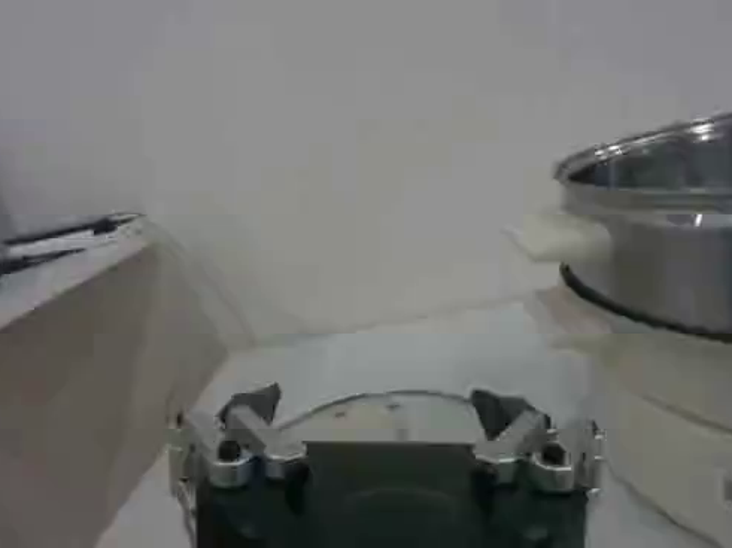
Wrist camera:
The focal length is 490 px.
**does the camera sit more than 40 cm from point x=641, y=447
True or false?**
false

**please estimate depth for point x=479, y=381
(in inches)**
20.8

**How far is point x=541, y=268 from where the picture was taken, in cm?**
68.4

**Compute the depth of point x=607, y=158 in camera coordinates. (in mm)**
406

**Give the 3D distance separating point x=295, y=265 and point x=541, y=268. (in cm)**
34.6

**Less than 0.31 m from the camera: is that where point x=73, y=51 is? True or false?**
false

